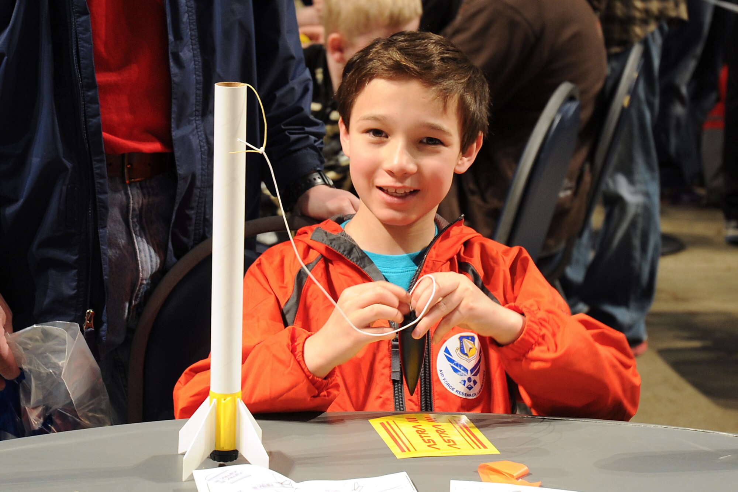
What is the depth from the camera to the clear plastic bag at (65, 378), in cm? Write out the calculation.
Edge pixels: (49, 322), (70, 430)
Physical size parallel to the image plane ≈ 11.0 cm
Size in pixels = √((70 - 49)² + (430 - 322)²) = 110 px
Focal length ≈ 1480 px
Distance = focal length · physical size / size in pixels = 1480 · 11.0 / 110 = 148.0 cm
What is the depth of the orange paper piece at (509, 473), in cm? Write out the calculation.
Edge pixels: (479, 475), (540, 481)
Physical size parallel to the image plane ≈ 5.0 cm
Size in pixels = √((540 - 479)² + (481 - 475)²) = 61 px
Distance = focal length · physical size / size in pixels = 1480 · 5.0 / 61 = 121.3 cm
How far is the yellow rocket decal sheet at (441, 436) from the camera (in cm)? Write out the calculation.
Edge pixels: (369, 420), (499, 453)
Physical size parallel to the image plane ≈ 11.4 cm
Size in pixels = √((499 - 369)² + (453 - 420)²) = 134 px
Distance = focal length · physical size / size in pixels = 1480 · 11.4 / 134 = 125.9 cm
